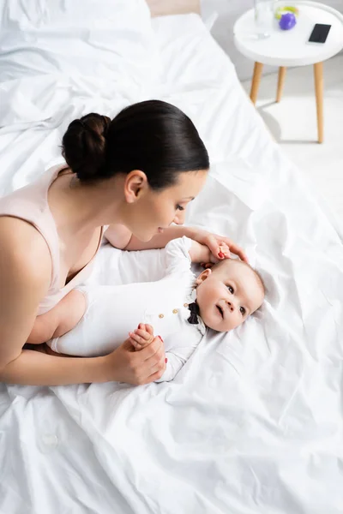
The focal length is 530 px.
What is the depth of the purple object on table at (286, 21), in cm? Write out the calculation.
Opposite edges: (287, 12), (287, 30)
Actual size across the line of sight ≈ 7.7 cm
Size in pixels = 30 − 12 = 18 px
Depth = focal length × actual size ÷ size in pixels = 530 × 7.7 ÷ 18 = 226.7 cm
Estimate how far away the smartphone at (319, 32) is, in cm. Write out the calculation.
Opposite edges: (323, 23), (316, 43)
Actual size across the line of sight ≈ 8.5 cm
Size in pixels = √((323 − 316)² + (43 − 23)²) = 21 px
Depth = focal length × actual size ÷ size in pixels = 530 × 8.5 ÷ 21 = 214.5 cm
